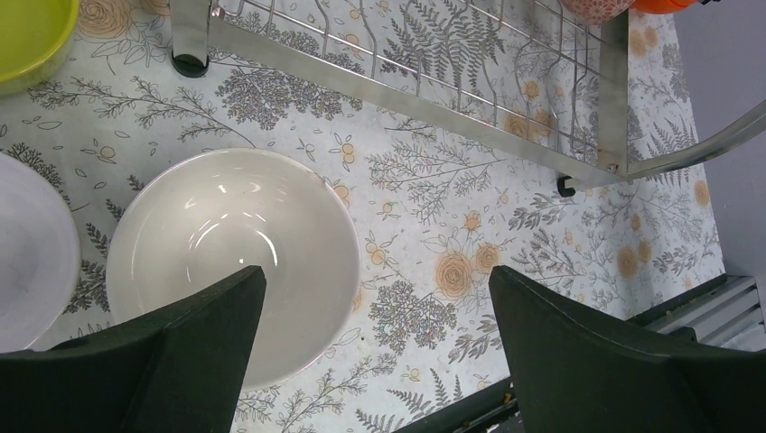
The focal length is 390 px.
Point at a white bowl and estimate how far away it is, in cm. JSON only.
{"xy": [238, 209], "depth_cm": 25.4}
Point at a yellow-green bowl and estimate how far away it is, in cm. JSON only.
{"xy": [38, 22], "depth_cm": 22.3}
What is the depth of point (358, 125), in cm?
32.2
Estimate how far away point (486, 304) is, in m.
0.364
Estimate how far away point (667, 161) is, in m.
0.327
